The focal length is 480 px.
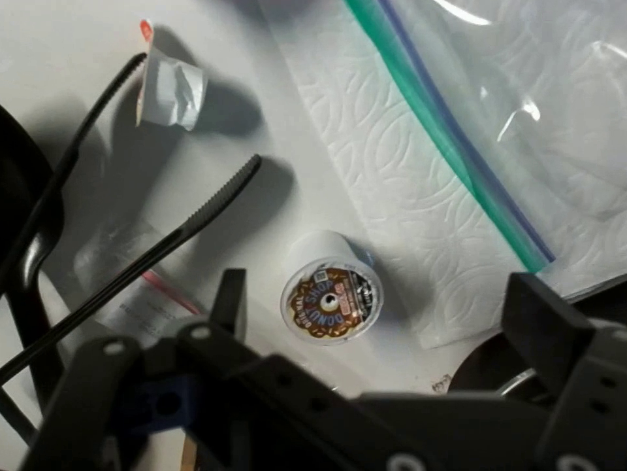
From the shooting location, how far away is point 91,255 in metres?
0.26

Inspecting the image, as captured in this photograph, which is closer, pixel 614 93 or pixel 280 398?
pixel 280 398

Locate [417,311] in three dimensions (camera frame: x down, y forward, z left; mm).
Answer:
(45, 291, -61)

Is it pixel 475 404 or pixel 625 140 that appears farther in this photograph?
pixel 625 140

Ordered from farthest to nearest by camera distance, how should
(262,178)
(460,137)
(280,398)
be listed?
(262,178), (460,137), (280,398)

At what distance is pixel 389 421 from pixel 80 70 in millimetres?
206

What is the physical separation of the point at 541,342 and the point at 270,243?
0.503 feet

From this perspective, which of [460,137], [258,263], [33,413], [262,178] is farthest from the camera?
[33,413]

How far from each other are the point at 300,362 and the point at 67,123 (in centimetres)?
18.8

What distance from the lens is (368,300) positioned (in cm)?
23.5

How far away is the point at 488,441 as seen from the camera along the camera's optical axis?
8.7cm

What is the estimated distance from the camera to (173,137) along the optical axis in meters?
0.23

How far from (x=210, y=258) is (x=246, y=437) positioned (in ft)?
0.57

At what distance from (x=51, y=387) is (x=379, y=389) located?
19.6 centimetres

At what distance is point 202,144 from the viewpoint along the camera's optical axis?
0.24 m

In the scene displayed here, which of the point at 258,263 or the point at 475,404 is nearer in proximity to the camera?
the point at 475,404

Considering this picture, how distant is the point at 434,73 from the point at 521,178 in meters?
0.07

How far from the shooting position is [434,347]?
0.996 feet

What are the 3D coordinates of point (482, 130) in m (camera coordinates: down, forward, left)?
(-0.053, 0.247, -0.084)

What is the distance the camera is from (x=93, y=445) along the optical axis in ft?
0.26

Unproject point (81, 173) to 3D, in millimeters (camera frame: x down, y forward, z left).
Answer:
(-32, 235, 117)

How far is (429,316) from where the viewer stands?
29.3 centimetres

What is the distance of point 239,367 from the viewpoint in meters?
0.10
